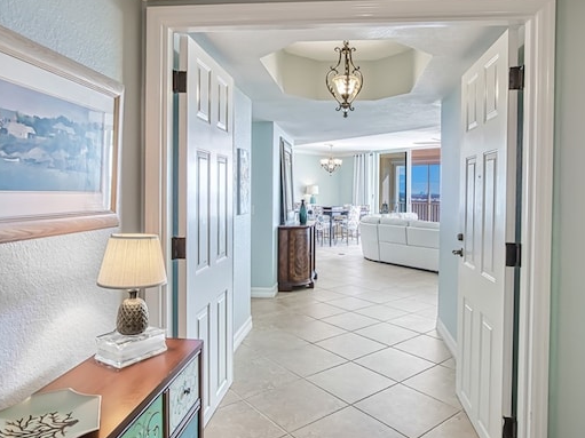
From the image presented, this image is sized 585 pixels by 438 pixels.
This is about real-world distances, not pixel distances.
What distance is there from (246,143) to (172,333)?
2.54m

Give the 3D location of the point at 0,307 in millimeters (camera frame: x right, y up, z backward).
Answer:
(-801, -241, -1141)

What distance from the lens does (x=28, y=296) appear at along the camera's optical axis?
1244 millimetres

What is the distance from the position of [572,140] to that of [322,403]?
204 cm

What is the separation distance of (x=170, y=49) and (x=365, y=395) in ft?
7.89

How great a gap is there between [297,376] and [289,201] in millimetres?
3550

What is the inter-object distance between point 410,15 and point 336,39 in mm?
786

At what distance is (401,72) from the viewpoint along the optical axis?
3.74 m

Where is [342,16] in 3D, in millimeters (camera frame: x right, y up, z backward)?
(225, 909, -1855)

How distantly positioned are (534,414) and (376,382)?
129cm

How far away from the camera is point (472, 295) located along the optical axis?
243 cm

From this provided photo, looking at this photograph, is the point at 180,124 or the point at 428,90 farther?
the point at 428,90

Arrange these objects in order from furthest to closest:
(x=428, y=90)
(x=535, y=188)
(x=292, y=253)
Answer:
(x=292, y=253), (x=428, y=90), (x=535, y=188)

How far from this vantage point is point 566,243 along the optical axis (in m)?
1.81

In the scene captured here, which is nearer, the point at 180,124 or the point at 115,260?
the point at 115,260

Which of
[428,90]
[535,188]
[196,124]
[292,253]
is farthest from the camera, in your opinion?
[292,253]

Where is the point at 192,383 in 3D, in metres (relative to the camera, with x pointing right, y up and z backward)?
(-0.38, -0.63, -1.61)

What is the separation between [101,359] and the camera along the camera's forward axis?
144 centimetres

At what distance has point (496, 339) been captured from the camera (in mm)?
2055

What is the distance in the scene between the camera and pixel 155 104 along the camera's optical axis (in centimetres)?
194

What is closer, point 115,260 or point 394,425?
point 115,260

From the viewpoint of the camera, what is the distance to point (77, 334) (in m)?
1.49
